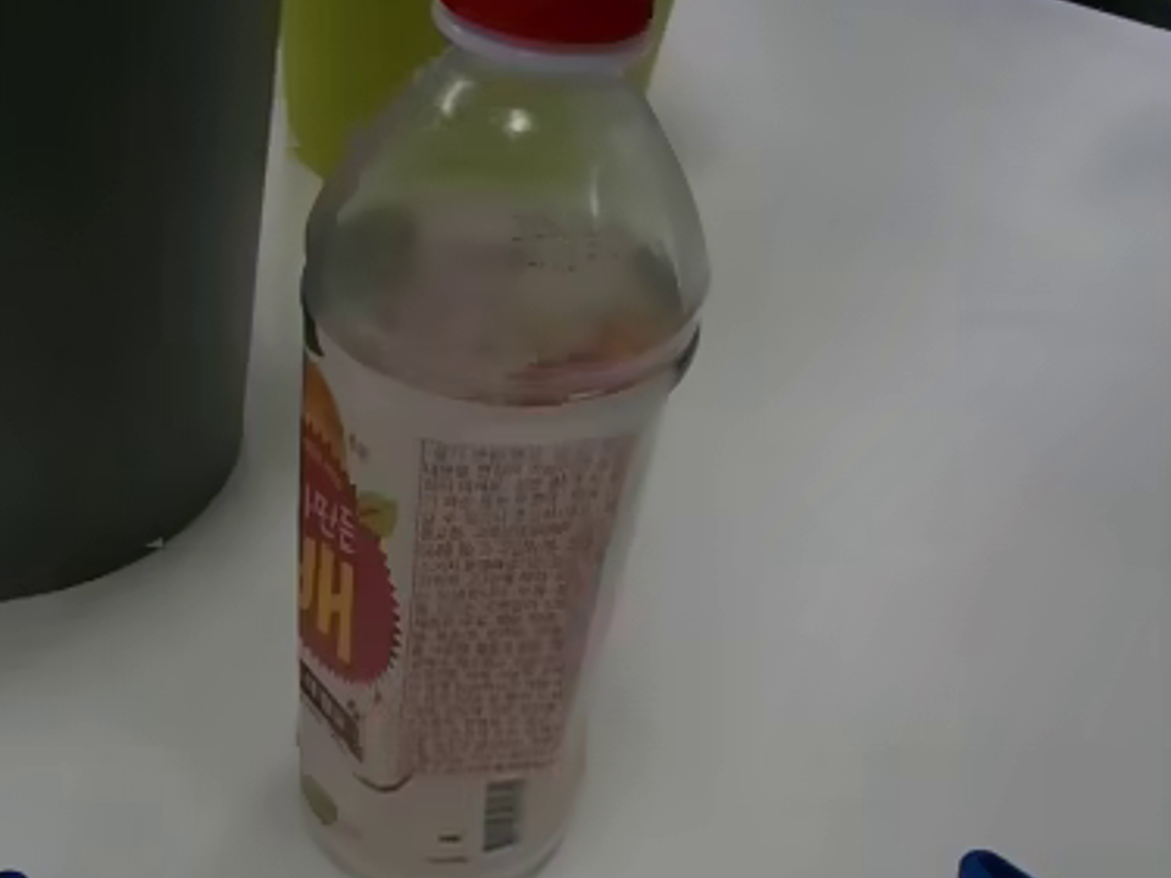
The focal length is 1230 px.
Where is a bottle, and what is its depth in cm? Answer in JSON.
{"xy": [498, 314], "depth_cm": 18.0}
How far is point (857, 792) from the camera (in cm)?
32.0
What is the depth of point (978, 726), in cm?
34.3
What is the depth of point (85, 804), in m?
0.290
